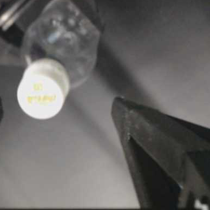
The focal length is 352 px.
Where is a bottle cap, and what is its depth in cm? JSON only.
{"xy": [41, 91], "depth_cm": 22.6}
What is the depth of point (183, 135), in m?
0.10
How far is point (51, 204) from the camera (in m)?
0.53
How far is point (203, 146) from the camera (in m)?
0.09
